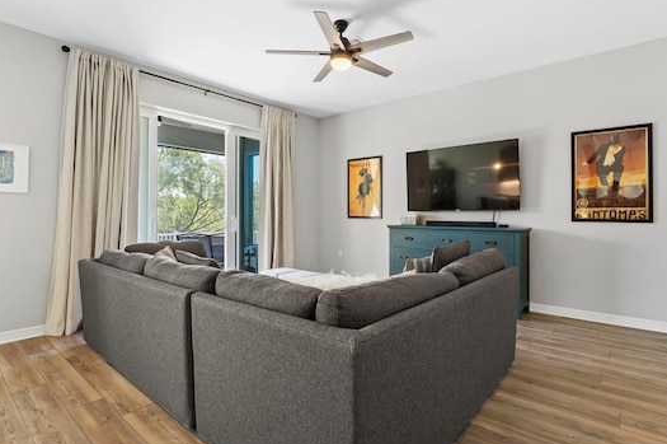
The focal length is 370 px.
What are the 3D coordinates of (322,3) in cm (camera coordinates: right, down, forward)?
(-8, -164, 268)

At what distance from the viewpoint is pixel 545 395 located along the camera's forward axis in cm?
218

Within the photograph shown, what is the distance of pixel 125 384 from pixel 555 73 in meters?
4.63

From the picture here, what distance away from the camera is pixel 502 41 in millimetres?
3252

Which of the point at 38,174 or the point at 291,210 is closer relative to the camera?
the point at 38,174

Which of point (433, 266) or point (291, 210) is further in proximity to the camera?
point (291, 210)

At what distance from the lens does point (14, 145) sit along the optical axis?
10.3 feet

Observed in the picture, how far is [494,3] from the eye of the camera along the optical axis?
8.69 feet

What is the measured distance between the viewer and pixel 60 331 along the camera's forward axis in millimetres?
3314

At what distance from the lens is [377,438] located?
123cm

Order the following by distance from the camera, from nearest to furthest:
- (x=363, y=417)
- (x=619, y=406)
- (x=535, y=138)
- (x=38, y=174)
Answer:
(x=363, y=417), (x=619, y=406), (x=38, y=174), (x=535, y=138)

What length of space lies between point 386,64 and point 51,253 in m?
3.67

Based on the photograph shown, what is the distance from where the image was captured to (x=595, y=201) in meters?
3.55

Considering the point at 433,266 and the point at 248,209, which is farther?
the point at 248,209

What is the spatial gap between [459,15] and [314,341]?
2796 millimetres

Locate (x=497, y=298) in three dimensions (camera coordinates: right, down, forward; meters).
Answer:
(0.98, 0.45, 2.21)

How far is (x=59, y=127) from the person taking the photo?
3.38 metres

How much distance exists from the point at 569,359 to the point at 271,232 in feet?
12.2

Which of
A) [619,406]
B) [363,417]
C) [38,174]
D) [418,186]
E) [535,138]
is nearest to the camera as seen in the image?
[363,417]

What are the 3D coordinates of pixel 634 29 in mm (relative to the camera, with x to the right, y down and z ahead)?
(2579, -1644, 3028)

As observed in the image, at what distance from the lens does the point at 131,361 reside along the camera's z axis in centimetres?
232

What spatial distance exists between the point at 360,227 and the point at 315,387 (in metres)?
4.37

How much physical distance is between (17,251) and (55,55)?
177cm
